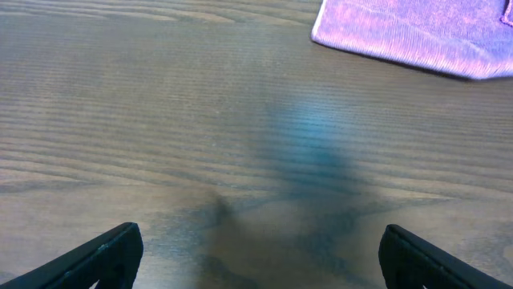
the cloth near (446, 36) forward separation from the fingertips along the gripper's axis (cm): 20.3
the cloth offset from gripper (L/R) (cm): 18.4 right
